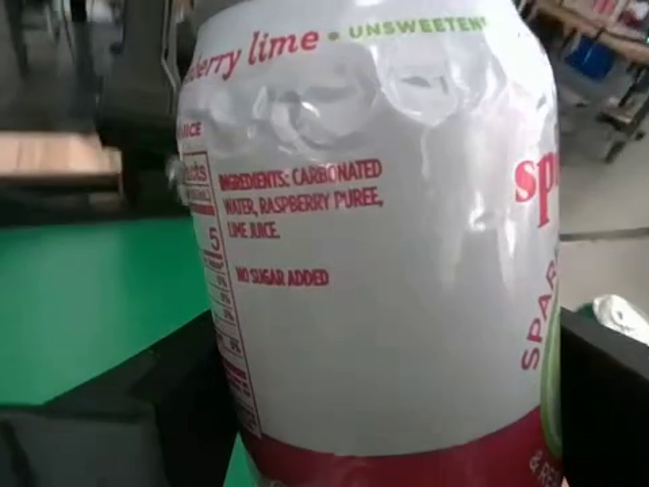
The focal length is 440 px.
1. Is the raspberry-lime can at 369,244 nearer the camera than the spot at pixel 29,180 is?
Yes
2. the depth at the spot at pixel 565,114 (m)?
3.362
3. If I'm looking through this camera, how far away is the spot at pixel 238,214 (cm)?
6.6
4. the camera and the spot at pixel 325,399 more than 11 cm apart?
No
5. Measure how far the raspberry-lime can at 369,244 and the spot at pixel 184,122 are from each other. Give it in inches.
1.4
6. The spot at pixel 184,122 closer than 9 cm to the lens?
Yes
